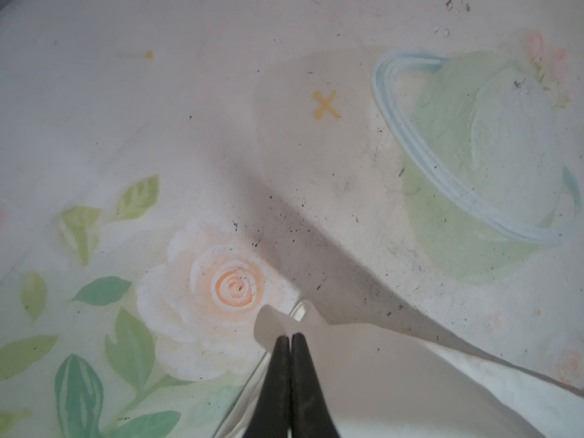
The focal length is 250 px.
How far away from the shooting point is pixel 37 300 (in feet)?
0.446

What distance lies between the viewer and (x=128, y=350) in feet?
0.494

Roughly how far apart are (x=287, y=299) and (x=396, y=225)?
0.102 meters

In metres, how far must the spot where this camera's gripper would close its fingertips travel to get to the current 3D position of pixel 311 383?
0.026

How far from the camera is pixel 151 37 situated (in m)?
0.140

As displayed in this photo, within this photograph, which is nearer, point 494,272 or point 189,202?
point 189,202

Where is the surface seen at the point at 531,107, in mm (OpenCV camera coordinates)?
(228, -100, 231)

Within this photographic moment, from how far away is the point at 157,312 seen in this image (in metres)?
0.153

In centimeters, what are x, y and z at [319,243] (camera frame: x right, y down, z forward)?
(2.0, 1.6, 18.0)

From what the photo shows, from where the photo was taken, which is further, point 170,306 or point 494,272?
point 494,272

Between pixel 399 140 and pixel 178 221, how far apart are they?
17.1cm

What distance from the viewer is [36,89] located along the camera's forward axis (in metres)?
0.127

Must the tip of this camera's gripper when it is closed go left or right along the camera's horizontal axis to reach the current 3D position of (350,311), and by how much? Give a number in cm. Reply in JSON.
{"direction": "right", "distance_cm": 4.6}

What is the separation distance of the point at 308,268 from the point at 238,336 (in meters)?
0.064

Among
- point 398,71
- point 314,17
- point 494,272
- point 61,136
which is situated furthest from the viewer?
point 494,272

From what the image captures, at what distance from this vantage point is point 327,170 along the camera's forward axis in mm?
177

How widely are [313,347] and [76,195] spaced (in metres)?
0.161

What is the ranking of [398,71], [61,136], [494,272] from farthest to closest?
[494,272], [398,71], [61,136]

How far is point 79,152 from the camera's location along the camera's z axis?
0.443 ft

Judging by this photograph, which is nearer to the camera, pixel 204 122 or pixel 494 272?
pixel 204 122

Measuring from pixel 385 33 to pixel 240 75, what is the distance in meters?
0.116

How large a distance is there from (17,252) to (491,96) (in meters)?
0.356

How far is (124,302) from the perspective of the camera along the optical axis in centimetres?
14.8

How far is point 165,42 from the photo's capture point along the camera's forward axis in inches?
5.60

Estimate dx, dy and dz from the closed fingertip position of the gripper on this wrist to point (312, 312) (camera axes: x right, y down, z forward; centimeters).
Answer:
(1.6, 1.6, 8.7)

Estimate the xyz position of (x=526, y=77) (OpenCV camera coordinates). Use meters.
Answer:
(0.219, -0.124, 0.226)

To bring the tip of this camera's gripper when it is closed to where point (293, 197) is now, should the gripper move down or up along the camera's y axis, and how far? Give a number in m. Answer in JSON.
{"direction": "up", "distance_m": 0.062}
